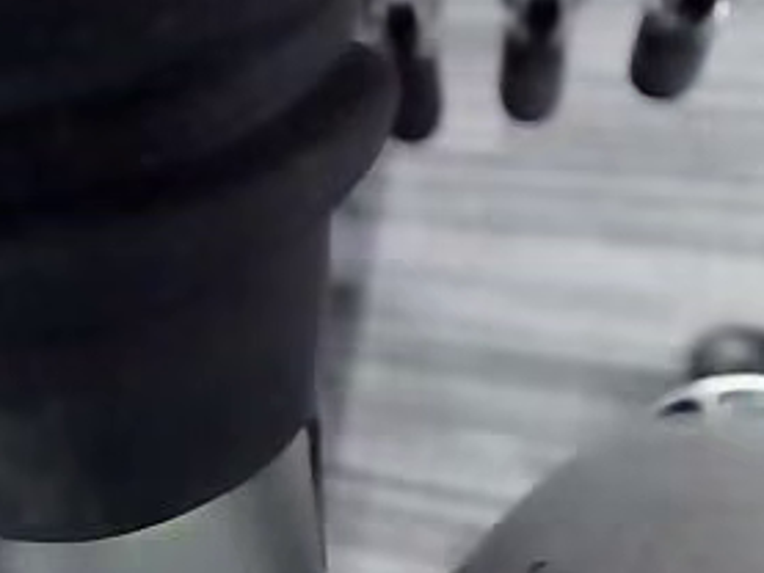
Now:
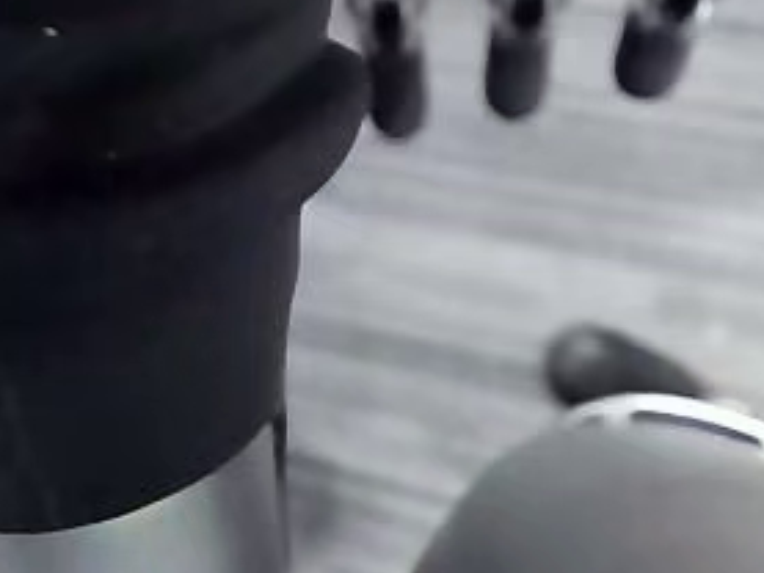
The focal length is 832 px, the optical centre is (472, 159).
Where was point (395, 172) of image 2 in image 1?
[509, 185]
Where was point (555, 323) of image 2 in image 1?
[697, 328]
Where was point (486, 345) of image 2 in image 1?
[622, 357]
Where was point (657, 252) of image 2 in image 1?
out of view
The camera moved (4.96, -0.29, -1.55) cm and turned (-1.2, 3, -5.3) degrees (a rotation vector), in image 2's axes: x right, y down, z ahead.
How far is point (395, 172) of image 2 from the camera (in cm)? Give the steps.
In image 1: (509, 185)
Lens distortion: small
Corrected for the turn = (509, 185) rotated by (1.2, -3, 5.3) degrees = (464, 169)
Parallax in x = 464 - 395 = 69 px
Pixels from centre = 464 - 472 = -8 px
Depth = (focal length * move right - pixels from centre * move ahead) / parallax = (832 * 4.96 - (-8) * (-1.55)) / 69 = (4126.72 - 12.4) / 69 = 4114.32 / 69 = 59.6 cm
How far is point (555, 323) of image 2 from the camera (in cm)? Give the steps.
In image 1: (697, 328)
Lens distortion: small
Corrected for the turn = (697, 328) rotated by (1.2, -3, 5.3) degrees = (635, 326)
Parallax in x = 635 - 555 = 80 px
Pixels from centre = 635 - 472 = 163 px
Depth = (focal length * move right - pixels from centre * move ahead) / parallax = (832 * 4.96 - 163 * (-1.55)) / 80 = (4126.72 - (-252.65)) / 80 = 4379.37 / 80 = 54.7 cm
